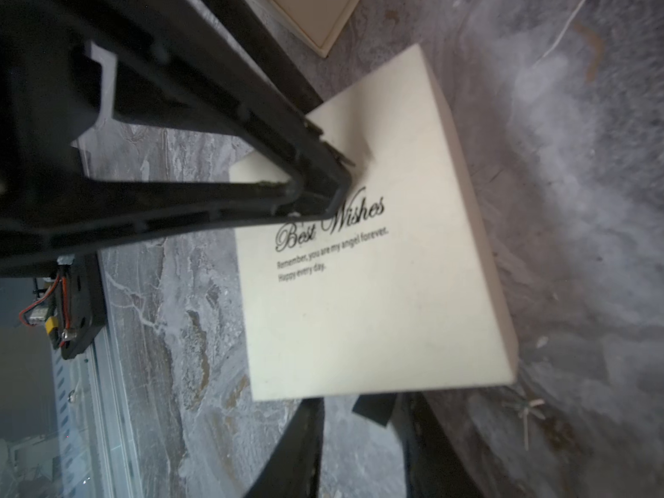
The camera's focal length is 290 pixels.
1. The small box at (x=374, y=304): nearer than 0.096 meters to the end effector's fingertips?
Yes
